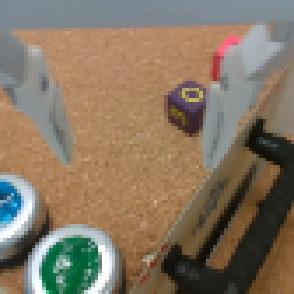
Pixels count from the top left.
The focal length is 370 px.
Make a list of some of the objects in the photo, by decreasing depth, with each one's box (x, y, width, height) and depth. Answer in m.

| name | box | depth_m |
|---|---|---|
| red block | [214, 35, 28, 45] | 0.398 |
| purple cube | [168, 80, 38, 53] | 0.348 |
| silver round tin | [0, 175, 46, 87] | 0.277 |
| silver round tin | [24, 224, 98, 70] | 0.252 |

